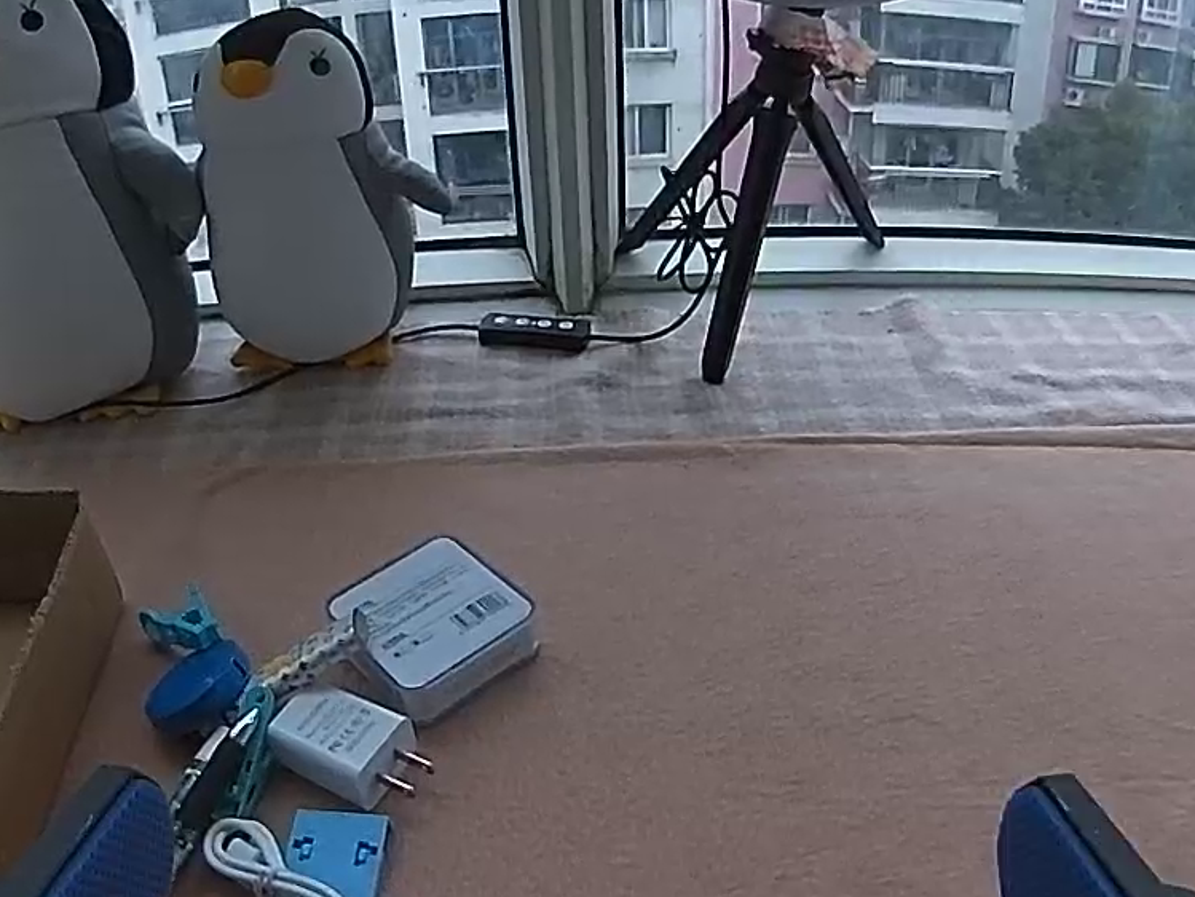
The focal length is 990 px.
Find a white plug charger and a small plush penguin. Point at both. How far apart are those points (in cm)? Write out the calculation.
White plug charger: at (342, 741), depth ≈ 35.1 cm
Small plush penguin: at (59, 222), depth ≈ 49.9 cm
Offset in the image plane ≈ 32.8 cm
Depth offset = 49.9 - 35.1 = 14.8 cm
Straight-line distance = √(offset in the image plane² + depth offset²) = √(32.8² + 14.8²) = 36.0 cm
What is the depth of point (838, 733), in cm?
37.3
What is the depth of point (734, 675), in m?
0.40
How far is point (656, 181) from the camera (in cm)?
63.6
